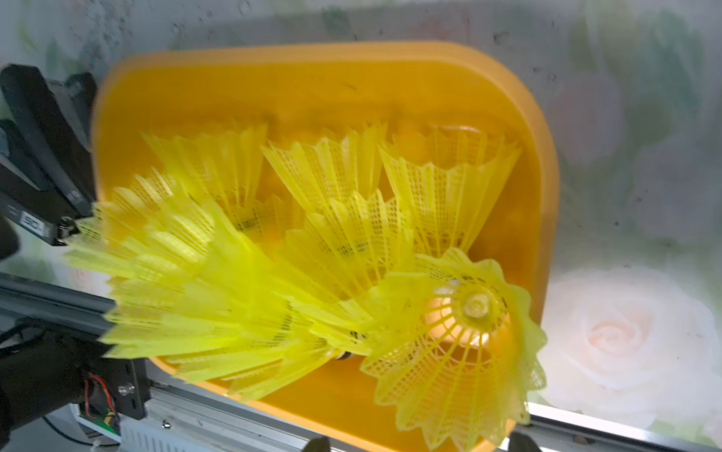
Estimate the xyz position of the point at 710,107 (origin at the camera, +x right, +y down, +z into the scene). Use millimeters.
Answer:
(150, -48, 128)

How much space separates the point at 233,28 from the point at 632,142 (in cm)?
24.3

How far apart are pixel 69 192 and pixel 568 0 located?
35.3cm

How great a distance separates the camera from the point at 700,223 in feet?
0.435

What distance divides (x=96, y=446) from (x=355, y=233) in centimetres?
46.0

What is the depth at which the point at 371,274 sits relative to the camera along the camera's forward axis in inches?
6.17

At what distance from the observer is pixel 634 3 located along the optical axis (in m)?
0.139

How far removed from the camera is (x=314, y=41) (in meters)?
0.216

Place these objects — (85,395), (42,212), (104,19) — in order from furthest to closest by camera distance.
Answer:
(85,395) > (42,212) > (104,19)

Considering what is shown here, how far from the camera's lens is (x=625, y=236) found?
148mm

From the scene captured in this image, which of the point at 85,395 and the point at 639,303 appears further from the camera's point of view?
the point at 85,395

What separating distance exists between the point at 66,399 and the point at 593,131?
47.9cm

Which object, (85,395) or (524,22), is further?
(85,395)

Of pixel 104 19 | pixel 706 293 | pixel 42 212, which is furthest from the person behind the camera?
pixel 42 212

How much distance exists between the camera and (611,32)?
0.144 m

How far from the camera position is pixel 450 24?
0.582ft

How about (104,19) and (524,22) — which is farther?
(104,19)

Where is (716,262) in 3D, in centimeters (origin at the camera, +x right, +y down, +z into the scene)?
(16.3, 1.5, 13.1)

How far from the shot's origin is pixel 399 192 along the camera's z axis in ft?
0.482

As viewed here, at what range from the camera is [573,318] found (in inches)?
6.39

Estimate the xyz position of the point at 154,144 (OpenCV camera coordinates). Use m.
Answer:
(-0.112, -0.040, 0.209)

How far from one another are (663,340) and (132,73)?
0.962 feet

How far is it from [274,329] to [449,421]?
0.273 feet
